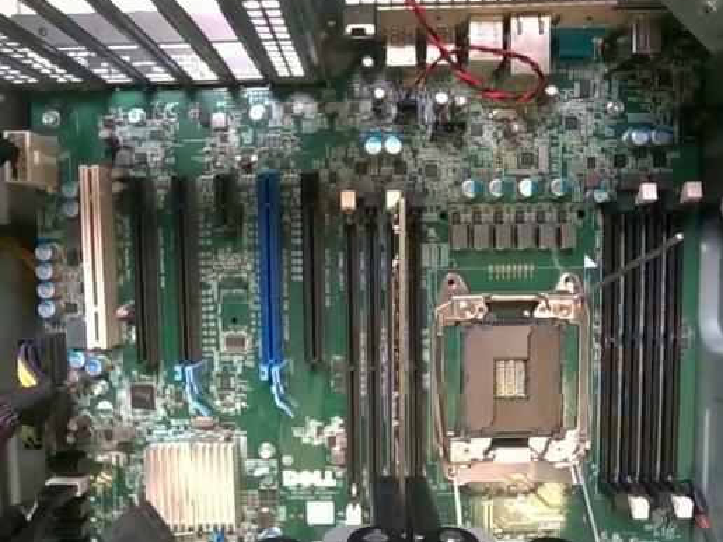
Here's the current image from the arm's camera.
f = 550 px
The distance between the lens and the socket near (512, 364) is 27 centimeters.
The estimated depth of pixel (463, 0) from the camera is 22 centimeters.
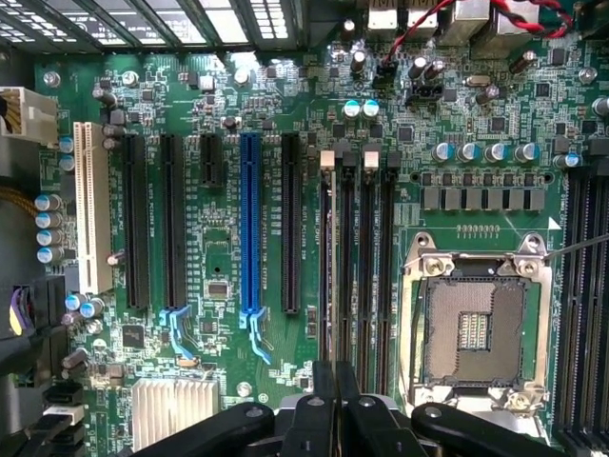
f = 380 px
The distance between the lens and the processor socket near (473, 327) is 19 centimeters.
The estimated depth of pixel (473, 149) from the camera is 18 centimeters.
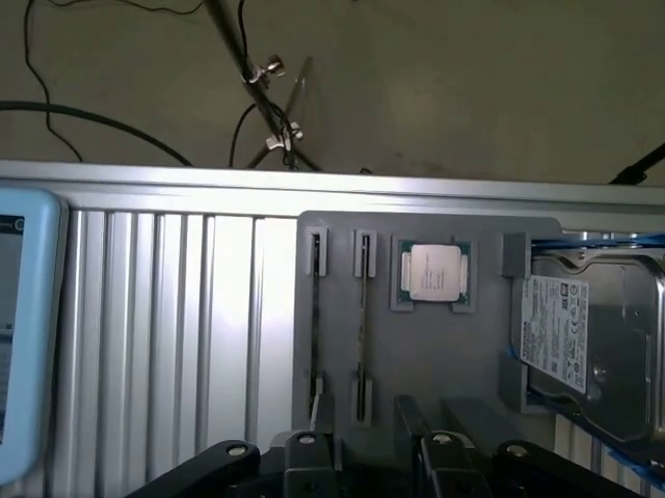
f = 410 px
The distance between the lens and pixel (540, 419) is 32 centimeters.
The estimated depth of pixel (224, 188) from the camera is 33 centimeters.
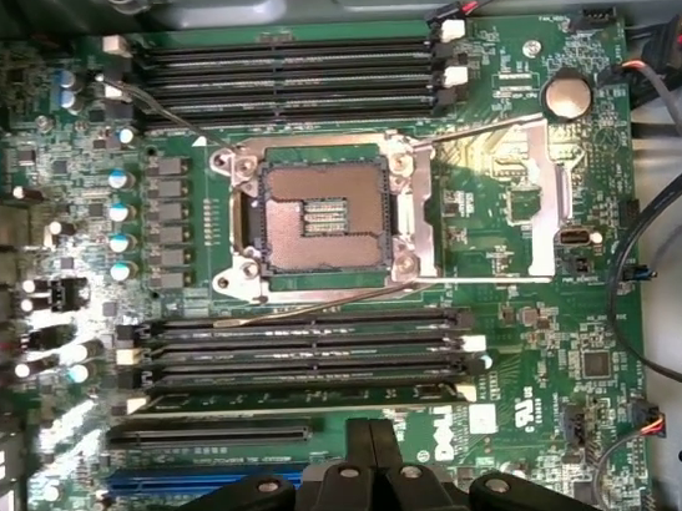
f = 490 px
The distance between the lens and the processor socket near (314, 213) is 22 centimeters.
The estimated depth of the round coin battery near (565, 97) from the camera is 22 centimeters.
